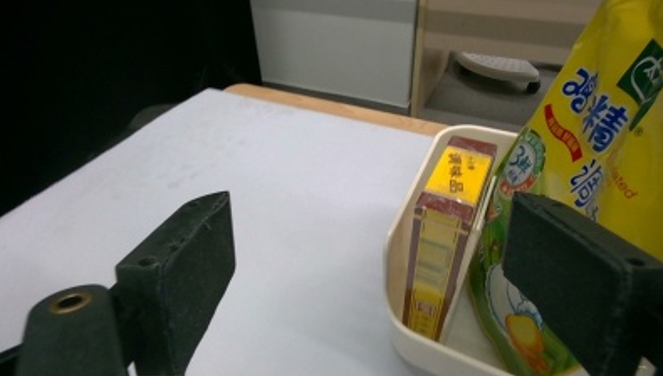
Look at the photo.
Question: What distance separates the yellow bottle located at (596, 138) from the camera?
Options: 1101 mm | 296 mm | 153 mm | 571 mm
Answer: 153 mm

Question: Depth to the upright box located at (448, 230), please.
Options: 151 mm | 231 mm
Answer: 151 mm

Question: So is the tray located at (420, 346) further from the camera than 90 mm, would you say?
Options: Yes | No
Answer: Yes

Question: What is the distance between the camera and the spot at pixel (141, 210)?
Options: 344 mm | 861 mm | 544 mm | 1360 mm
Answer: 344 mm

